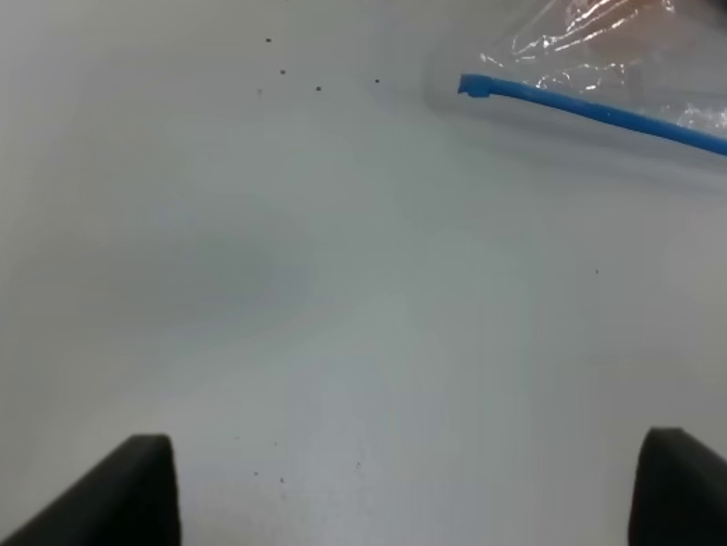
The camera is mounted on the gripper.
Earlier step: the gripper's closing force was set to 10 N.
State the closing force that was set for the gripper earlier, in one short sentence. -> The gripper's closing force was set to 10 N.
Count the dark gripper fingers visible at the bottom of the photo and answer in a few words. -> Two gripper fingers
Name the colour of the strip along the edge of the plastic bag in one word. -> Blue
Can you tell how far the surface at (402,409) is from the camera, in cm? -> 36.3 cm
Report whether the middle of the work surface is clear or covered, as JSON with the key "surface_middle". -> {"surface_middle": "clear"}
Range to the surface at (456,32), in cm? -> 50.5 cm
Which one's nearer, the surface at (544,525) or the bag near (655,59)? -> the surface at (544,525)
How far does the camera sit from the surface at (574,152), in cm? -> 45.2 cm
